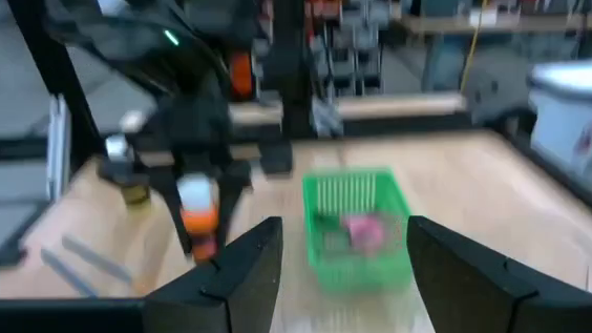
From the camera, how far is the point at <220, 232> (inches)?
12.5 in.
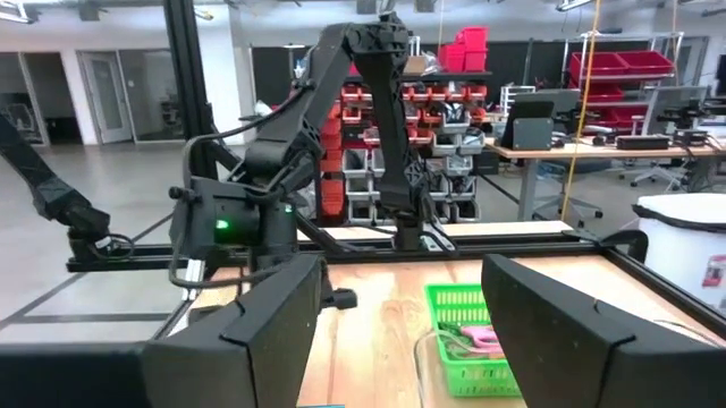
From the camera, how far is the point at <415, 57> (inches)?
88.8 in.
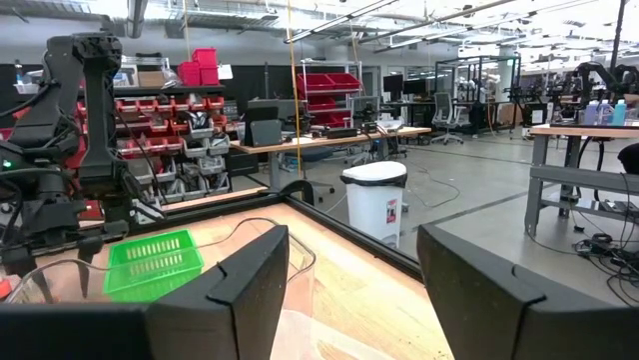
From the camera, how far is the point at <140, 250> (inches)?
20.0 in.
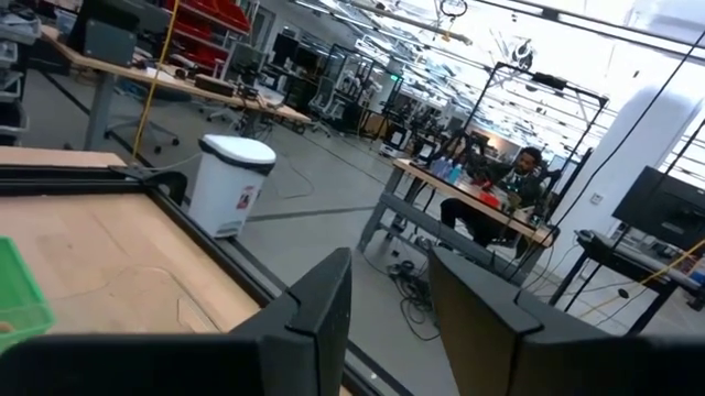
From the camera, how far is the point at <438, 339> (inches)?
88.4 in.
